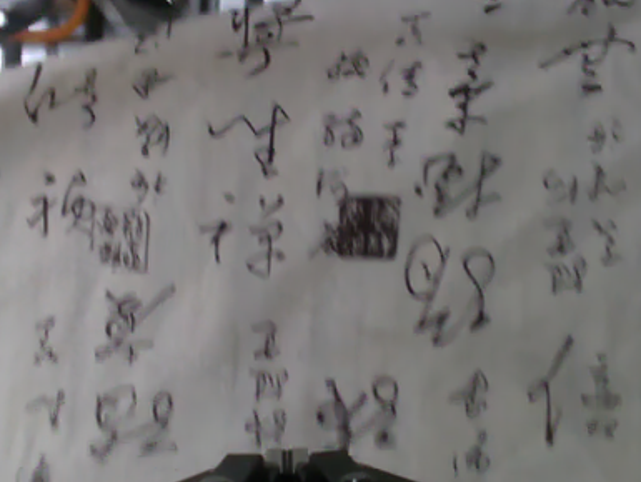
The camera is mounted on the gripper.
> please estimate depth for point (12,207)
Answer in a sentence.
It's roughly 0.368m from the lens.
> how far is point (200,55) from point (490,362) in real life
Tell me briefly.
About 0.201m.
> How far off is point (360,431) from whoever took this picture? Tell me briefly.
About 0.363m.
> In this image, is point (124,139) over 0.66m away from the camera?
no
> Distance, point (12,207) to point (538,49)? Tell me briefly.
Looks like 0.270m.
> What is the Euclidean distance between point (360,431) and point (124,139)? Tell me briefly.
Best guess: 0.184m.
